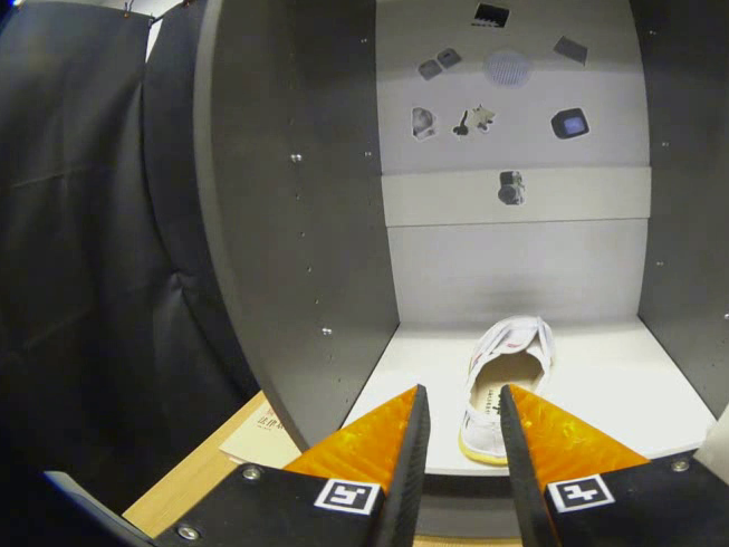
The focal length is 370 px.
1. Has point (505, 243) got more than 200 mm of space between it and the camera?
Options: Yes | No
Yes
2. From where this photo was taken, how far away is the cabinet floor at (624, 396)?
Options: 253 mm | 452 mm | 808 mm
253 mm
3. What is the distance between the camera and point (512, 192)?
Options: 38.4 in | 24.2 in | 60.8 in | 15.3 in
15.3 in
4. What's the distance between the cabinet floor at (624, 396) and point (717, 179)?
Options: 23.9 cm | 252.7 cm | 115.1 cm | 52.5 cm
23.9 cm
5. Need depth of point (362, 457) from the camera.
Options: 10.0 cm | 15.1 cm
10.0 cm
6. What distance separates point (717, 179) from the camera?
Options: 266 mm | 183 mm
183 mm
